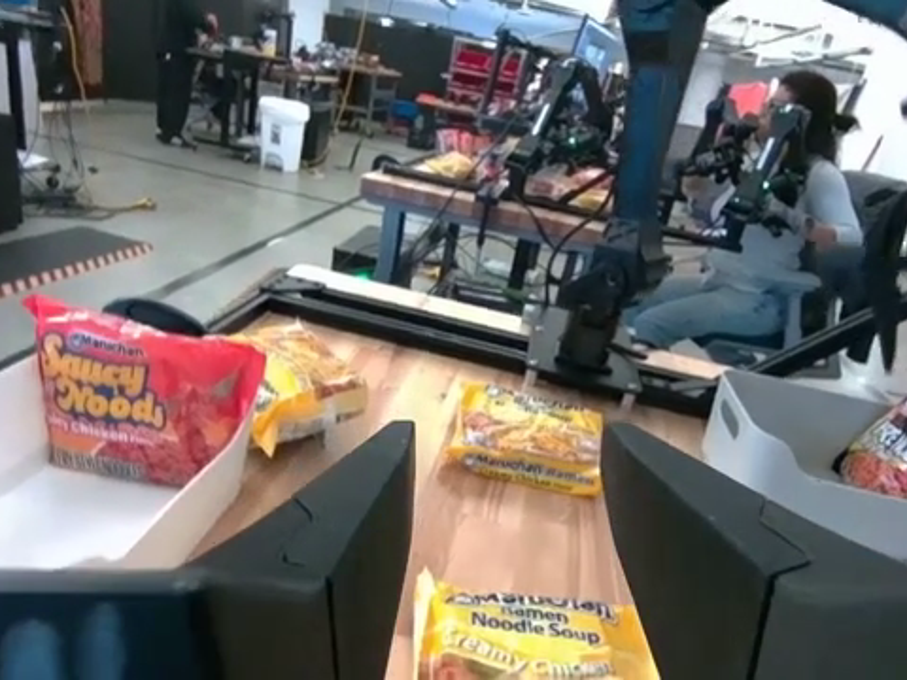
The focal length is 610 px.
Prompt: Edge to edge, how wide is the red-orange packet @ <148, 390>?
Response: Roughly 12.5 centimetres

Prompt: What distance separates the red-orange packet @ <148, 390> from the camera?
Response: Roughly 37.0 centimetres

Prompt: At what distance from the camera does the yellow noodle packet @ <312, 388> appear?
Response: Roughly 45.2 centimetres

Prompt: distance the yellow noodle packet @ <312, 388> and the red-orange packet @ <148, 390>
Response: Roughly 11.5 centimetres

